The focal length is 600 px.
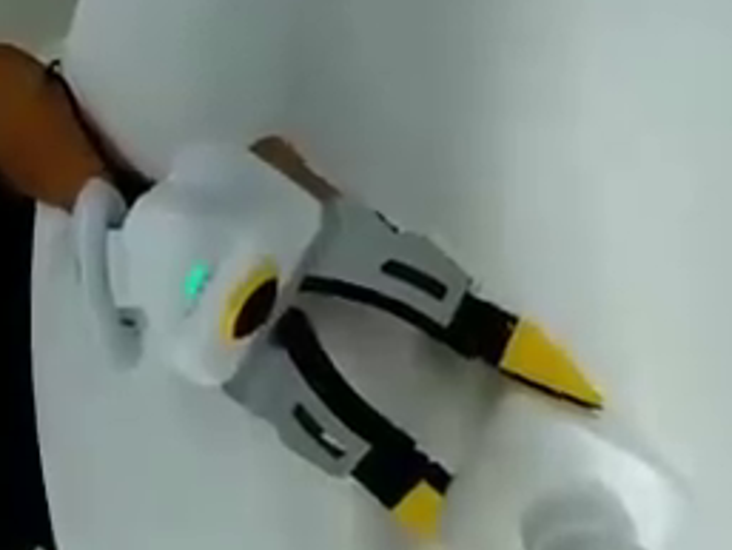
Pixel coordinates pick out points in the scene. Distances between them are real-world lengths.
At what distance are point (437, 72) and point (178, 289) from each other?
184 mm

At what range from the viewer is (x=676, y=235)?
259mm

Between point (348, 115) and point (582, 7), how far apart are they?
0.444 ft

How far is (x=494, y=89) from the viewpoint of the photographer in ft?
0.951

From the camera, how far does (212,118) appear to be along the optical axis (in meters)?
0.330

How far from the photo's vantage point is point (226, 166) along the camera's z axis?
19.7 centimetres

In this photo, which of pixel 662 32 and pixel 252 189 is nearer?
pixel 252 189

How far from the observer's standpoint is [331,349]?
29.5 cm

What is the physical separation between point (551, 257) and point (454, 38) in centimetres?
12.8

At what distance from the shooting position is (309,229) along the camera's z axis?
0.199 m

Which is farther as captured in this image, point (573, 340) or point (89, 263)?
point (573, 340)

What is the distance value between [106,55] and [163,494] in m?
0.270

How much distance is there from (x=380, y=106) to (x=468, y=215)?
75mm

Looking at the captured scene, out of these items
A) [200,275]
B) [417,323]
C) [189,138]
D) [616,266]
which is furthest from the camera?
[189,138]

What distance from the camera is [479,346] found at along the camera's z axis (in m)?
0.217

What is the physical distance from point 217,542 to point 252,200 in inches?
8.08

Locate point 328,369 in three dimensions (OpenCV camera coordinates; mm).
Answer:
(-16, 37, 241)

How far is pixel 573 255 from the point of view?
0.888 ft

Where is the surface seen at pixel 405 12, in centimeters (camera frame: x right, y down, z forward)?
(1.3, -14.2, 30.8)

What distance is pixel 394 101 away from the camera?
0.993 ft

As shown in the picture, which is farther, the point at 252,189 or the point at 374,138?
the point at 374,138

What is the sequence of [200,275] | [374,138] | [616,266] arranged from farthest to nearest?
1. [374,138]
2. [616,266]
3. [200,275]

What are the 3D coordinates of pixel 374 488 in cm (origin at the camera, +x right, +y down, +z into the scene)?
(0.0, 8.4, 23.0)
